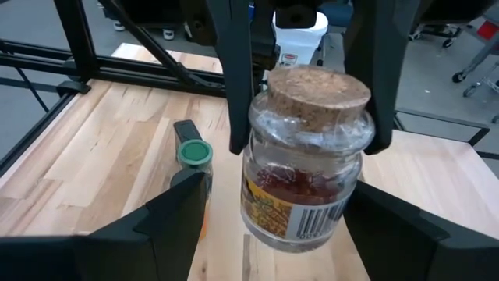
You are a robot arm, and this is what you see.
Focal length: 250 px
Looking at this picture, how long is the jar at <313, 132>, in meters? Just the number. 0.065
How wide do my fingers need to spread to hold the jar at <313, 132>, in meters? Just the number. 0.036
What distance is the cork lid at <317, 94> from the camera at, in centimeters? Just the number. 7.0
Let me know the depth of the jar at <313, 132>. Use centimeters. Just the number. 6.9
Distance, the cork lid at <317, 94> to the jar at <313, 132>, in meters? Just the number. 0.011
